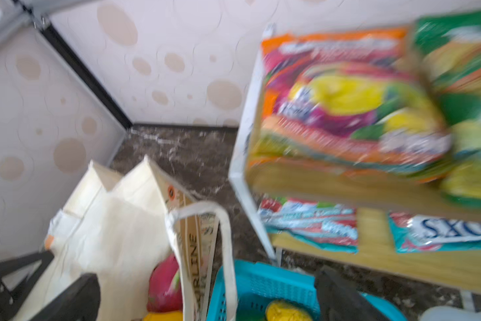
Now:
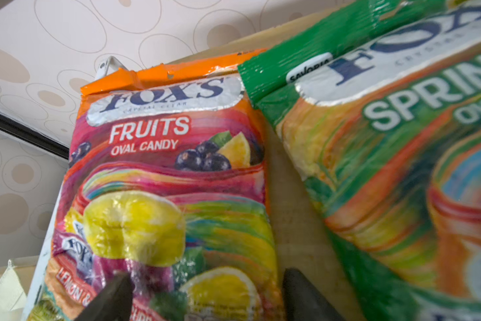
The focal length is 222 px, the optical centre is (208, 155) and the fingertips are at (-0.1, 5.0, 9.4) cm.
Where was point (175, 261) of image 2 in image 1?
[378, 106]
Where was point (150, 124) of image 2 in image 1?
[341, 51]
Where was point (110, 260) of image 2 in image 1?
[326, 110]
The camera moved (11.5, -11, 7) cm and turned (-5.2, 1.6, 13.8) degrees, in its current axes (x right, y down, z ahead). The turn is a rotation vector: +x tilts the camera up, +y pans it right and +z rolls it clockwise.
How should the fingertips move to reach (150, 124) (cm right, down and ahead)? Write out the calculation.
Match in image 1: (341, 51)
Lens distortion: small
Without the rotation = (341, 51) rotated by (5.2, -1.6, -13.8) degrees = (308, -3)
Parallax in x = 308 − 150 = 158 px
Pixels from centre = 308 − 208 = 100 px
Depth = (focal length × move right − pixels from centre × move ahead) / parallax = (222 × 11.5 − 100 × 7) / 158 = (2553 − 700) / 158 = 1853 / 158 = 11.7 cm
Right of the camera = (x − centre x) × depth / focal length = (150 − 208) × 11.7 / 222 = -3.1 cm
Down from the camera = (y − centre y) × depth / focal length = (124 − 155) × 11.7 / 222 = -1.6 cm
From the fingertips = (right, down, depth) − fingertips = (-3.1, -1.6, 11.7) − (-0.1, 5.0, 9.4) = (-3.0, -6.6, 2.3) cm
Between the fingers? no
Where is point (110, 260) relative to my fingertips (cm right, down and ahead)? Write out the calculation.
Match in image 1: (326, 110)
Lens distortion: small
Without the rotation = (326, 110) rotated by (5.2, -1.6, -13.8) degrees = (305, 63)
Parallax in y = 63 − 260 = -197 px
Pixels from centre = 63 − 155 = -92 px
Depth = (focal length × move down − pixels from centre × move ahead) / parallax = (222 × (-11) − (-92) × 7) / (-197) = (-2442 − (-644)) / (-197) = -1798 / (-197) = 9.1 cm
Right of the camera ≈ -4.1 cm
Down from the camera ≈ 4.1 cm
From the fingertips = (right, down, depth) − fingertips = (-4.1, 4.1, 9.1) − (-0.1, 5.0, 9.4) = (-4.0, -0.9, -0.3) cm
Between the fingers? maybe
